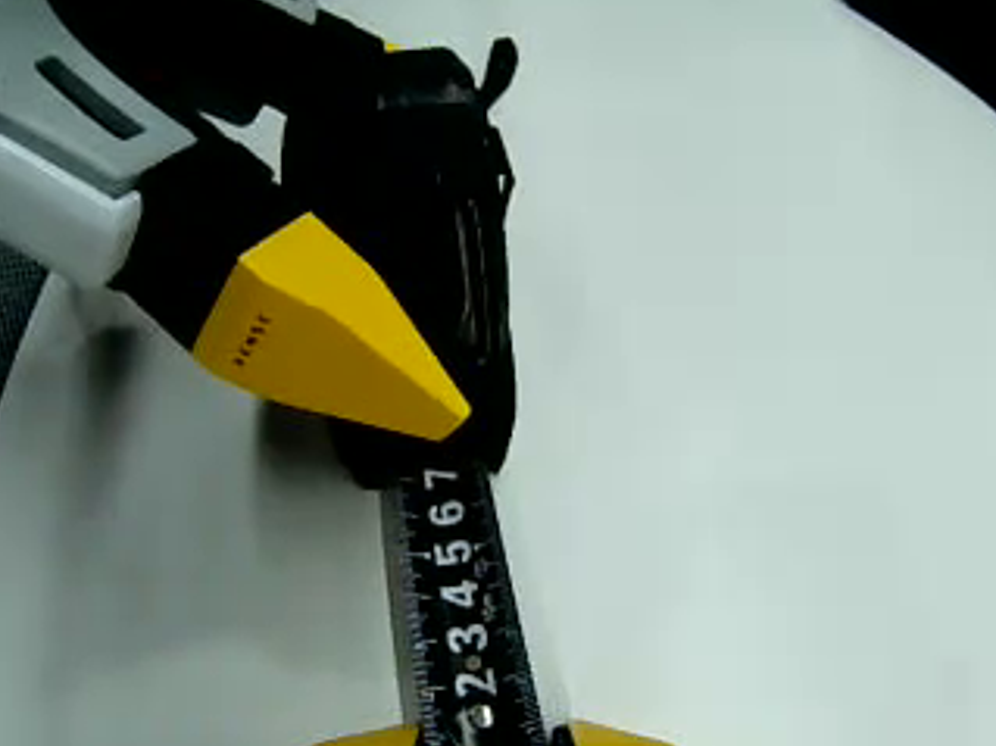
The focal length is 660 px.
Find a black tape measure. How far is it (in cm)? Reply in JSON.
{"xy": [463, 644], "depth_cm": 11.8}
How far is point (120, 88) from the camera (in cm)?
10.5
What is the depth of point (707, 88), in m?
0.299
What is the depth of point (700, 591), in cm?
14.6
